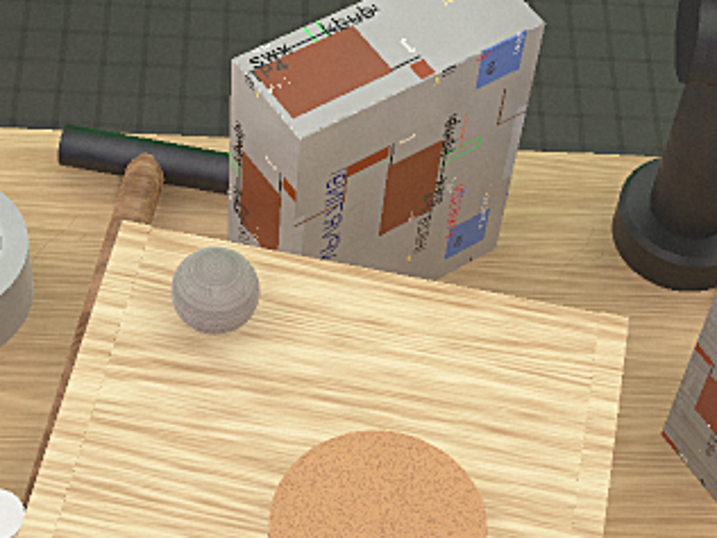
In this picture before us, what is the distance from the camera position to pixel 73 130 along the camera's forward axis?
1195mm

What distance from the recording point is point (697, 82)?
1.045 metres

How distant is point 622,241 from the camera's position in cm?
118.7

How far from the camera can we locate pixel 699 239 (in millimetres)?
1170

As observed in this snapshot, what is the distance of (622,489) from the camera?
1.100m

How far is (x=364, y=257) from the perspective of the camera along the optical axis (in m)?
1.100

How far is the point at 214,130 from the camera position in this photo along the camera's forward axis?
2338 millimetres

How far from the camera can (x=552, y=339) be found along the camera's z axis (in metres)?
0.874
